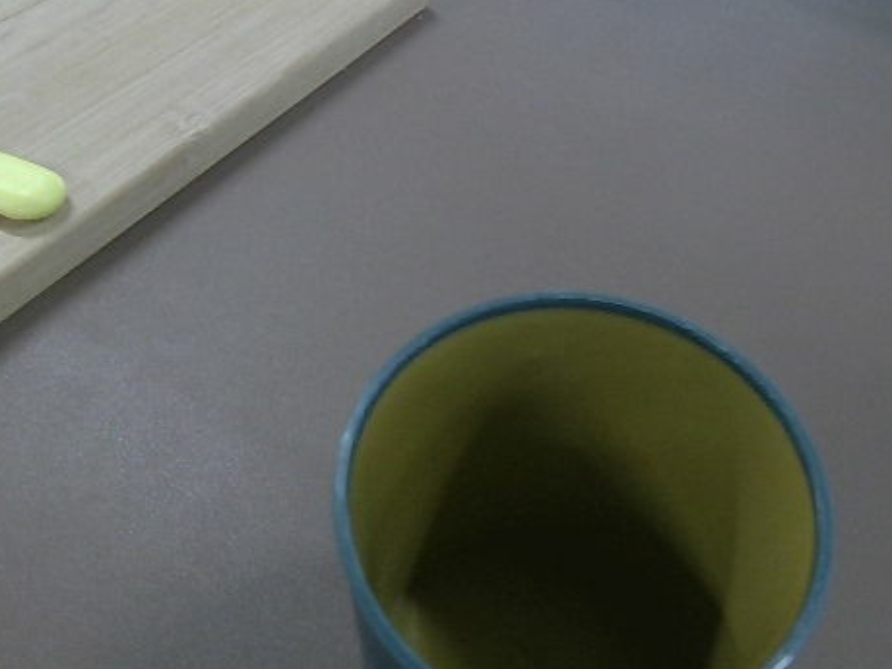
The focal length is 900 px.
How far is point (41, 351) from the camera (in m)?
0.271
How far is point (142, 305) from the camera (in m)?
0.286
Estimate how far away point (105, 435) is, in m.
0.254
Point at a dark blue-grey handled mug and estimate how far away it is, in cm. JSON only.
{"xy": [582, 499], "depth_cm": 21.5}
